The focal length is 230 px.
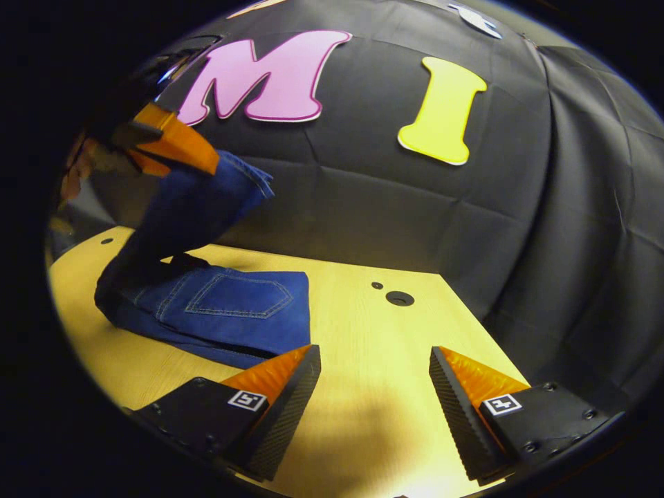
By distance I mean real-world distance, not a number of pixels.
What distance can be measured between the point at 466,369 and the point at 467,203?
43.3cm

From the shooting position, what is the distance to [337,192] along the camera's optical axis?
41.6cm

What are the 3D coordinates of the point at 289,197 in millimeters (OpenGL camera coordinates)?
(-87, 115, -426)

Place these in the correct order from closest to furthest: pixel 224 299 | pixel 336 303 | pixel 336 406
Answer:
pixel 336 406
pixel 224 299
pixel 336 303

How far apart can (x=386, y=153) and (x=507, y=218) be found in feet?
1.155

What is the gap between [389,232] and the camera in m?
0.452

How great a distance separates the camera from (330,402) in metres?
0.165

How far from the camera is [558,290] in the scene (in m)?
0.331

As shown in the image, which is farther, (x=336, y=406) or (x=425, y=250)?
(x=425, y=250)

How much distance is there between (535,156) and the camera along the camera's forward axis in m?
0.338

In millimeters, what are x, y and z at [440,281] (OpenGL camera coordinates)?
(244, -86, -455)

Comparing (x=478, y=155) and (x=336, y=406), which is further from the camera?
(x=478, y=155)

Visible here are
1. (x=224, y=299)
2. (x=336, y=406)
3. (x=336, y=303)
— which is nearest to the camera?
(x=336, y=406)

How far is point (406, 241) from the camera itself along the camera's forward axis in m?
0.461

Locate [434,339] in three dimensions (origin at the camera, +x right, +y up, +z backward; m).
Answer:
(0.141, -0.147, -0.266)

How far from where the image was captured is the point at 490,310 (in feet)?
1.762

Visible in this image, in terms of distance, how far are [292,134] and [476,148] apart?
1.241 ft

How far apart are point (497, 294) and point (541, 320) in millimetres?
179

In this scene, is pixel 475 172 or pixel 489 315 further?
pixel 489 315

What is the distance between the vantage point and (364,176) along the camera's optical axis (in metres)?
0.395

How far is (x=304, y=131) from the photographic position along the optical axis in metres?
0.356

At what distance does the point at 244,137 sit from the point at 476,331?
575mm

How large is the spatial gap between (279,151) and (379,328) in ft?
1.260
